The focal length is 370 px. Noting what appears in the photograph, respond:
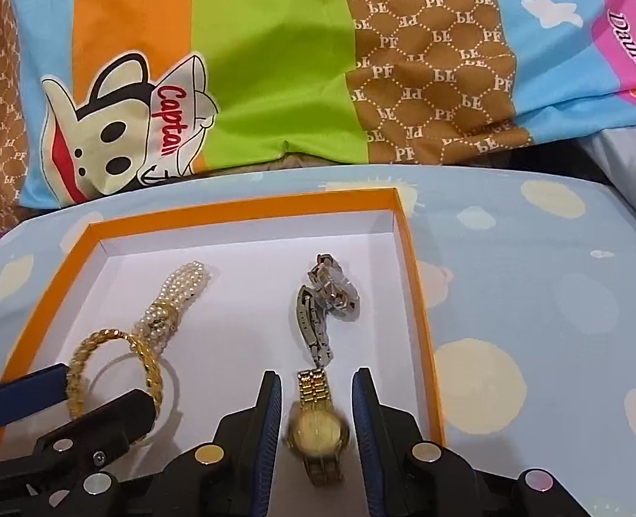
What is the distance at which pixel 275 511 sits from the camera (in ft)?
0.375

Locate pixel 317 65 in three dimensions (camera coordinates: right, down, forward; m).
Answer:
(0.000, -0.171, 0.299)

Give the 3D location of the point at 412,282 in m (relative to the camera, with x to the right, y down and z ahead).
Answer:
(0.041, 0.010, 0.160)

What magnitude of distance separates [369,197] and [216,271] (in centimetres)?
9.8

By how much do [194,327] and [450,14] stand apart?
330 millimetres

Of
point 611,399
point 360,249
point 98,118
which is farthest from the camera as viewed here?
point 98,118

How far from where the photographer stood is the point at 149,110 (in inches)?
12.47

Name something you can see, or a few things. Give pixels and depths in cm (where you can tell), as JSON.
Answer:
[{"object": "blue spotted cushion", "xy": [556, 369], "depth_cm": 13.8}, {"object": "gold open bangle", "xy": [117, 363]}, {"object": "silver watch", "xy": [324, 303], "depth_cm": 17.4}, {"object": "gold watch", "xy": [318, 429], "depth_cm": 12.4}, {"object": "pearl bracelet", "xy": [174, 303]}, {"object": "orange-rimmed white tray", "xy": [416, 311]}]

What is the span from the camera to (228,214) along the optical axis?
0.219 metres

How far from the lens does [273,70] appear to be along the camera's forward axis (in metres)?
0.302

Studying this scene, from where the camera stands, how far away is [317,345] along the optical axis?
0.159m

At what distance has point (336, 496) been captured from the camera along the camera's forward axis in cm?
11.7

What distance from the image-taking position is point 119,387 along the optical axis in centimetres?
16.0

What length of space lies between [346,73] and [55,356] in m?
0.300

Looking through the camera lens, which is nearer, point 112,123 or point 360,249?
point 360,249

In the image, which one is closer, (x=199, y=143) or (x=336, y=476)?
(x=336, y=476)

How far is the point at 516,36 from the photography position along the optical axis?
0.258m

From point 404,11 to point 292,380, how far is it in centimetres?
32.2
